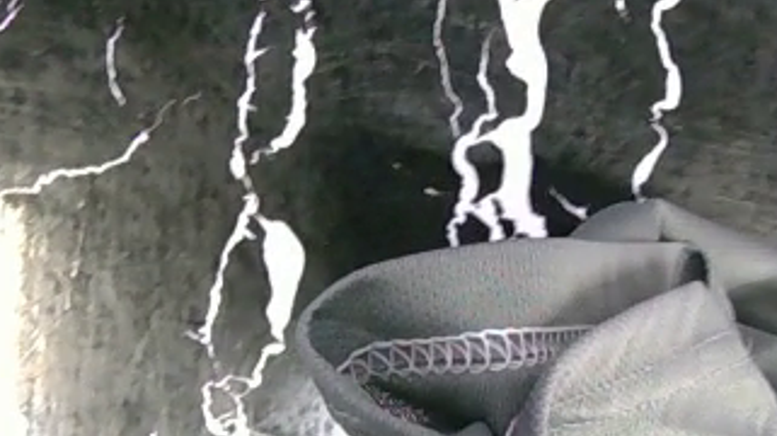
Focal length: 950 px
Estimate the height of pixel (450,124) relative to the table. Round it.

0 cm

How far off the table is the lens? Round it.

22 cm

